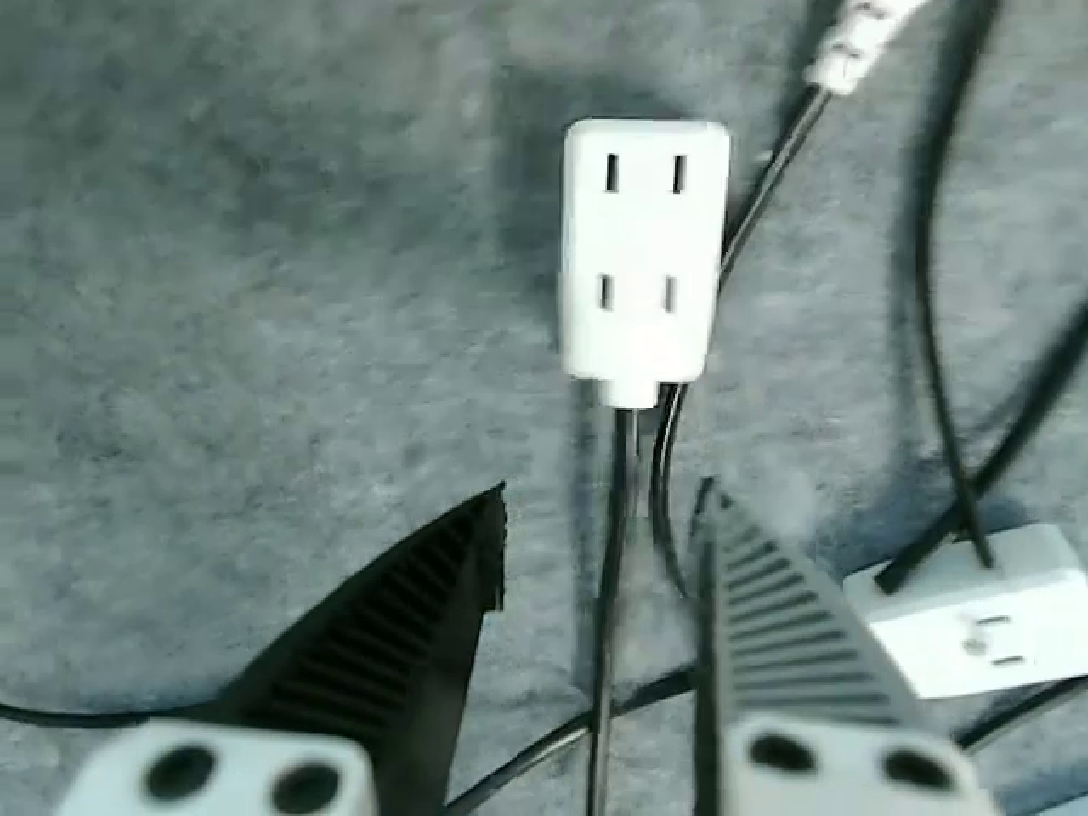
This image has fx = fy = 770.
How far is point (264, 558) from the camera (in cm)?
20.7
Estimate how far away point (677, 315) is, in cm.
15.0
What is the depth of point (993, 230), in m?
0.163
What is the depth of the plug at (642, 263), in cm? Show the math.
Actual size ≈ 5.5 cm
Edge pixels: (637, 409), (648, 121)
Apparent size = sqrt((648 - 637)^2 + (409 - 121)^2) = 288 px
Distance = focal length * actual size / apparent size = 770 * 5.5 / 288 = 14.7 cm
